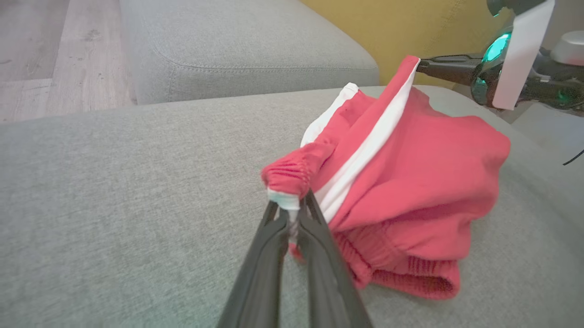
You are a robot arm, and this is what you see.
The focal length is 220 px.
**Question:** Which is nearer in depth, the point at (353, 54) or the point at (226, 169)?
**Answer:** The point at (226, 169).

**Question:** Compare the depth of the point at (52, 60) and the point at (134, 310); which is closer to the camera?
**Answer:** The point at (134, 310).

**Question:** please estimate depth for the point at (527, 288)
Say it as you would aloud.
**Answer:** Seventeen centimetres.

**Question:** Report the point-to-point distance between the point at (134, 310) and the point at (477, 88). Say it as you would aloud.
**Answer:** Thirty-five centimetres.

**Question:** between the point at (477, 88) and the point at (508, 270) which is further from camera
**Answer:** The point at (477, 88).

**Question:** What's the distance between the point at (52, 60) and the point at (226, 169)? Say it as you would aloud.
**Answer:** One hundred eleven centimetres.

